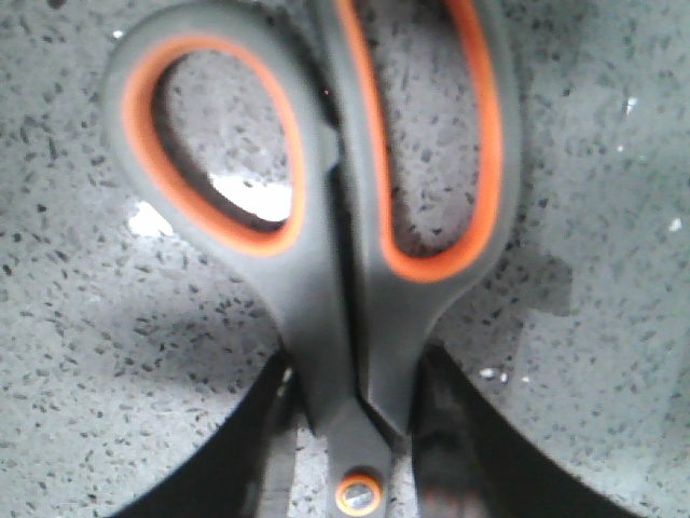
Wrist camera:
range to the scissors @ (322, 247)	0.102 meters
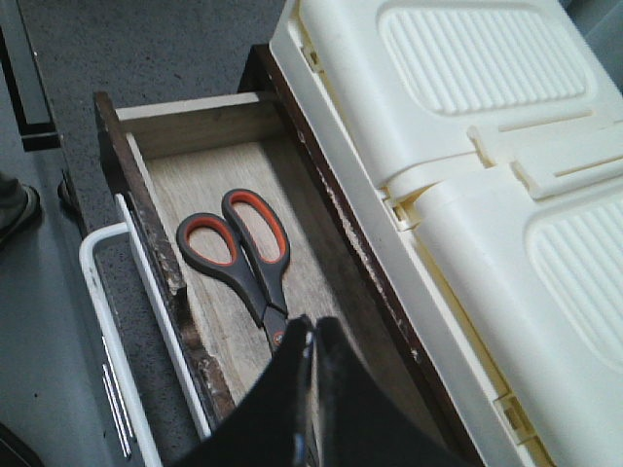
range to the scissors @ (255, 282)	0.323 meters
